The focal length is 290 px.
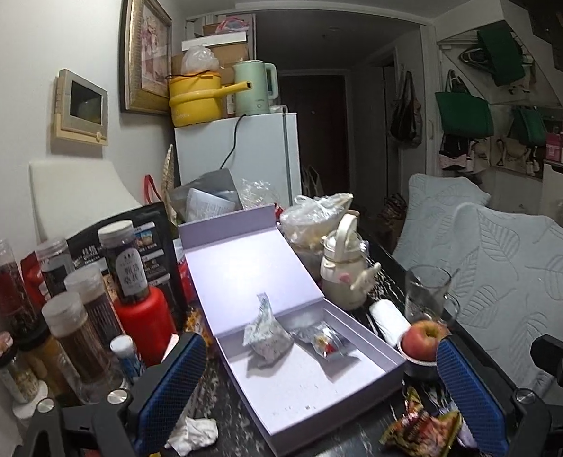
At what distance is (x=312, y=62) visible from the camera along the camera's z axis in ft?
10.823

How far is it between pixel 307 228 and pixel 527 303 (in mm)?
509

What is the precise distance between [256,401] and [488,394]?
0.398 meters

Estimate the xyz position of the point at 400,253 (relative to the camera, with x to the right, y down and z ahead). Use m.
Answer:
(0.477, 0.097, 1.099)

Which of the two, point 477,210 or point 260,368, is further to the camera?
point 477,210

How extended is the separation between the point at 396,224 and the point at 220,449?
2486 mm

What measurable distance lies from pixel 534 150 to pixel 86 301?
9.615 feet

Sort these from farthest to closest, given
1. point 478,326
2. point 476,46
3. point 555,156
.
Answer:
point 476,46
point 555,156
point 478,326

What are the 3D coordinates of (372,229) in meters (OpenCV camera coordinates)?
(1.034, 0.006, 3.191)

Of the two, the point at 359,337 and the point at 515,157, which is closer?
the point at 359,337

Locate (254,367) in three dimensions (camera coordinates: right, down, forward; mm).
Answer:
(-51, 233, 452)

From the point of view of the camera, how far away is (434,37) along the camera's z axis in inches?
62.69

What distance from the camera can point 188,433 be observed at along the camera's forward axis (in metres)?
0.308

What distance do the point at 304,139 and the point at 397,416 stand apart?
388.7 centimetres

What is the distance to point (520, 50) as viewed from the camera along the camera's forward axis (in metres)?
1.438

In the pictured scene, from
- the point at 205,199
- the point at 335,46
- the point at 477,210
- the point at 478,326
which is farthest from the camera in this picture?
the point at 335,46

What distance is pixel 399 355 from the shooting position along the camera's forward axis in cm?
36.8

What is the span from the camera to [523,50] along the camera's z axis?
57.65 inches

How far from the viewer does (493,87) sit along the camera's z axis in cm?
171.4

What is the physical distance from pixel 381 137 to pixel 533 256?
3.036 meters

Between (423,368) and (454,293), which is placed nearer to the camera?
(423,368)

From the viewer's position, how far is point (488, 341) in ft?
1.547

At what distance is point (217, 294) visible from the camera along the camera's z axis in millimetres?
527
